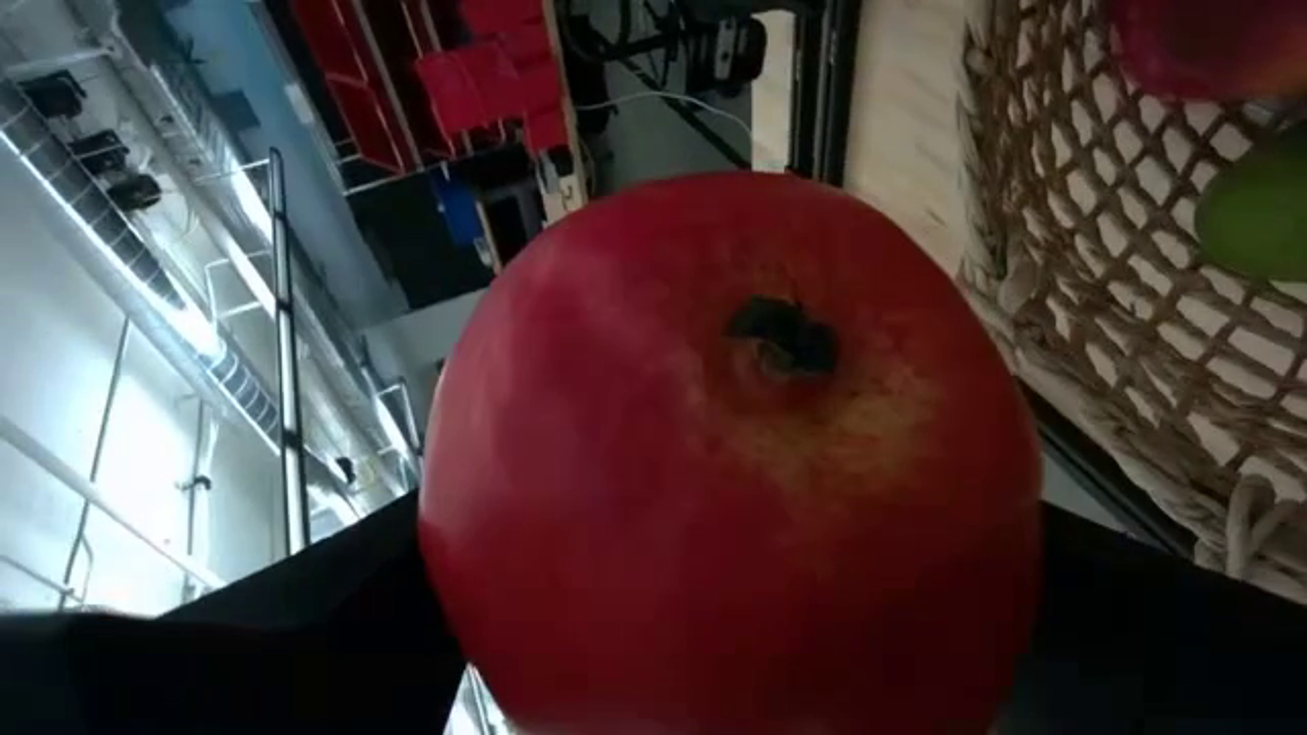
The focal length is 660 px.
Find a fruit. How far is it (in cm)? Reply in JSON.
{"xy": [732, 491], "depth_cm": 6.2}
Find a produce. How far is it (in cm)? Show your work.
Location: (1250, 217)
Edge pixels: (1250, 152), (1250, 276)
Apparent size = 276 - 152 = 124 px
Real size ≈ 5.3 cm
Depth = focal length × real size / apparent size = 660 × 5.3 / 124 = 28.2 cm
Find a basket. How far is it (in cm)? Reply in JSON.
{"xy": [1158, 346], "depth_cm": 27.7}
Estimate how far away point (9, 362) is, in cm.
315.3
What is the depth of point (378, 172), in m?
5.30
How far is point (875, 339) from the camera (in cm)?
6.9
